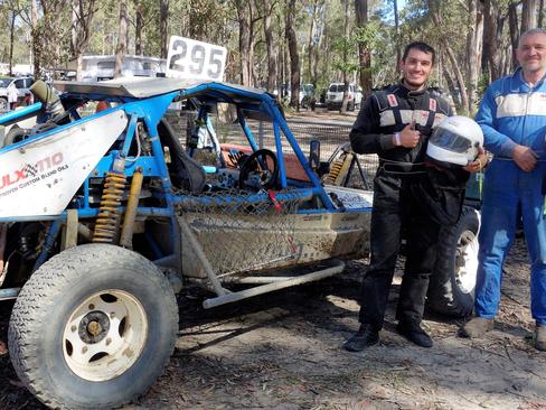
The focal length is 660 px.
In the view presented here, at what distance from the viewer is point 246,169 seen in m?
5.20

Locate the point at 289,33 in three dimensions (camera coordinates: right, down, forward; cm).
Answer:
(87, -926, 3578)

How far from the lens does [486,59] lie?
63.4 feet

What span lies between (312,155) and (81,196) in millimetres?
1937

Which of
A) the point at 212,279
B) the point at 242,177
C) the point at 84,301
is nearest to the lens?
the point at 84,301

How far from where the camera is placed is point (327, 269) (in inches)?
200

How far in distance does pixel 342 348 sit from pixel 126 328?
158 centimetres

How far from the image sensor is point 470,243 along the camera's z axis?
561 cm

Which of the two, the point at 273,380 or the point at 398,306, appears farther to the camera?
the point at 398,306

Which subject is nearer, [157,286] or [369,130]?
[157,286]

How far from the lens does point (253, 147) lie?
5.79m

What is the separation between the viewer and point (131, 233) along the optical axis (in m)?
3.94

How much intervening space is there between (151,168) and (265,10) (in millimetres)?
28881

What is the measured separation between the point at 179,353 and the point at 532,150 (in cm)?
269

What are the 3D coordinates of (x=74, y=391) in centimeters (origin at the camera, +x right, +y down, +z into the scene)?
(-103, 96, 344)

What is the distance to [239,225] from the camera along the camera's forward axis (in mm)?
4551

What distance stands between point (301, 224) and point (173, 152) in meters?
1.07

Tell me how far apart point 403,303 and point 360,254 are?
82cm

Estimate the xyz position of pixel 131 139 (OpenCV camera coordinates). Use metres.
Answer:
(-0.85, -0.39, 3.98)

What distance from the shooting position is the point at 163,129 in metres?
4.57

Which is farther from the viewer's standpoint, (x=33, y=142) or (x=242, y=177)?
(x=242, y=177)

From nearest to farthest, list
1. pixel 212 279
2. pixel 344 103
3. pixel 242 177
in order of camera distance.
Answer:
pixel 212 279
pixel 242 177
pixel 344 103

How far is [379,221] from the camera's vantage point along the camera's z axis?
176 inches
